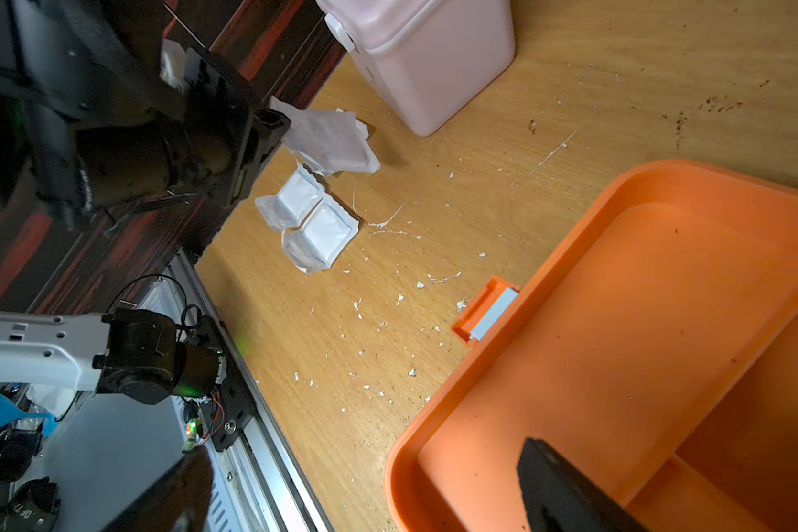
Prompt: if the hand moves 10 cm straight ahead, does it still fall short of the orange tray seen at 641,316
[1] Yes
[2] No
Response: [2]

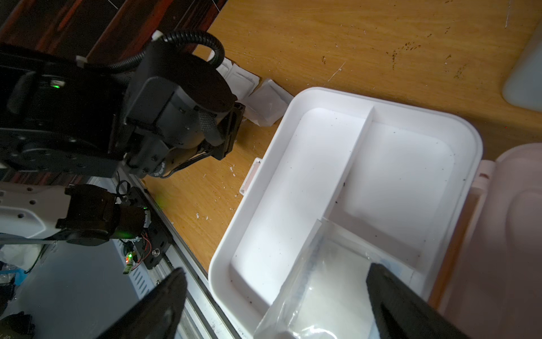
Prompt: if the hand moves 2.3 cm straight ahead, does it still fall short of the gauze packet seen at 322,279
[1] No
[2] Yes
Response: [2]

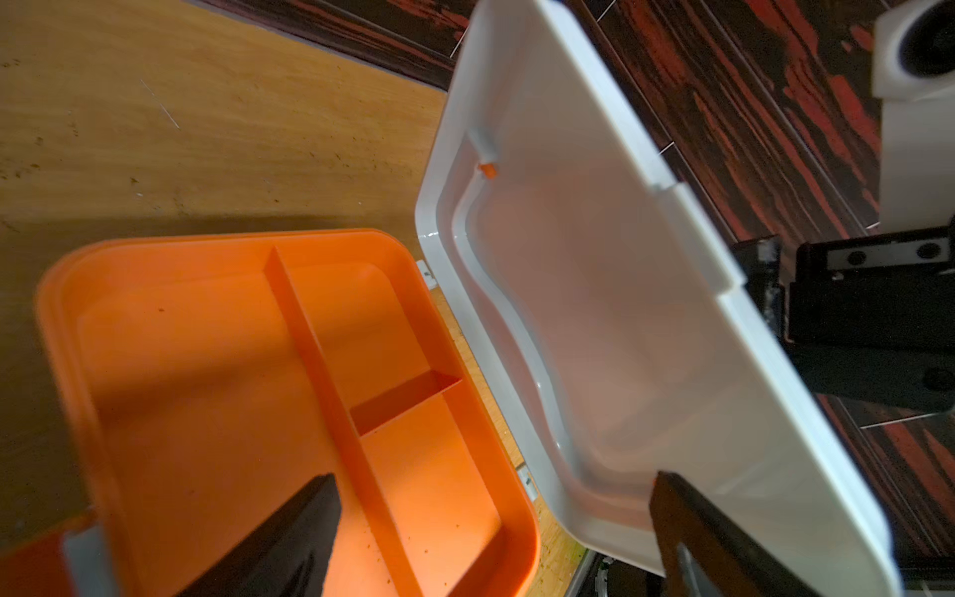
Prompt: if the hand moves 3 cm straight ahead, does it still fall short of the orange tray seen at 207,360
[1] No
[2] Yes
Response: [2]

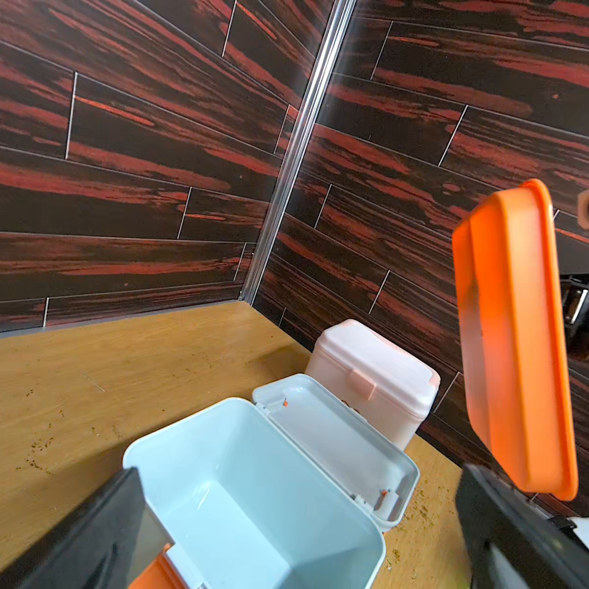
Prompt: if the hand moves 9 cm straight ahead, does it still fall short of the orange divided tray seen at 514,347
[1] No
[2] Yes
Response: [2]

